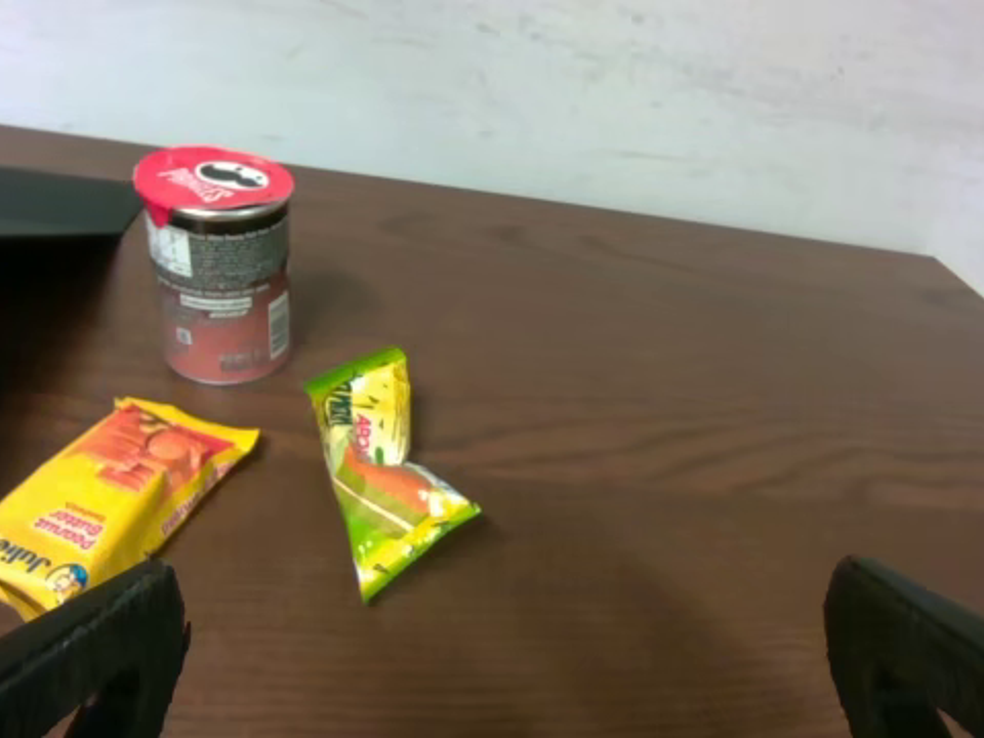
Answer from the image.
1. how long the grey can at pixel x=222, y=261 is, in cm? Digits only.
12
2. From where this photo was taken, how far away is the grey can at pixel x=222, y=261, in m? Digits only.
0.30
